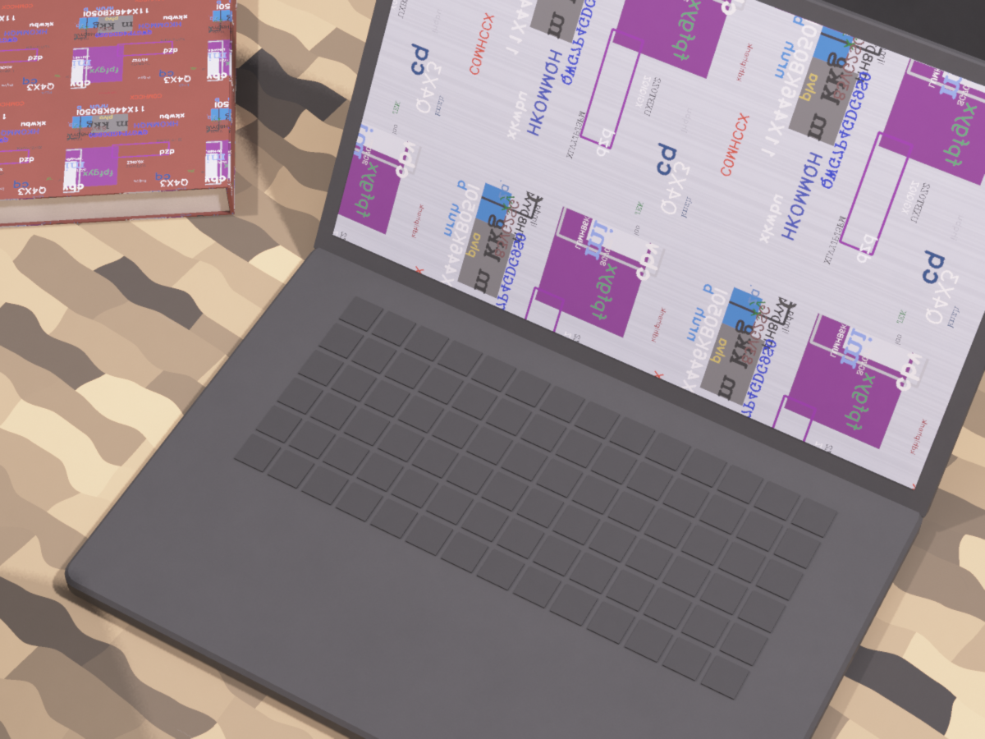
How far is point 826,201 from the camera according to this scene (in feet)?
3.227

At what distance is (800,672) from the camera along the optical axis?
95.8 cm

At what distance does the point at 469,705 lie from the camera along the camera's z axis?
951 millimetres

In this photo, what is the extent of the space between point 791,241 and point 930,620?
7.26 inches

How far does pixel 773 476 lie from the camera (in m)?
1.018

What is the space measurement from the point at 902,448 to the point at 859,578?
64 mm

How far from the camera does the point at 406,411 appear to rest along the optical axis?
1.042 m

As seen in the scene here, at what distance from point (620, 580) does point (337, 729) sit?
145 millimetres

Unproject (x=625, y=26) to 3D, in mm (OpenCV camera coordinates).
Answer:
(62, -159, 1002)

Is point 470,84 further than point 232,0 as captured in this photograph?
No

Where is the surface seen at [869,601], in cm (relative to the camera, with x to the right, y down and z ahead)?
(17.1, 10.5, 97.8)

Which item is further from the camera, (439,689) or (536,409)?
(536,409)

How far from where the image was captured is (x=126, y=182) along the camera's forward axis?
1117mm

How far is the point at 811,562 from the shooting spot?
0.991 m

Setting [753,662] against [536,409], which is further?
[536,409]

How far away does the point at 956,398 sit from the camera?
0.983m

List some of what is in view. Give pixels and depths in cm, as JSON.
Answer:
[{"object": "laptop", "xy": [584, 379], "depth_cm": 105.3}]

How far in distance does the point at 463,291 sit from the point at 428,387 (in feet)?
0.184
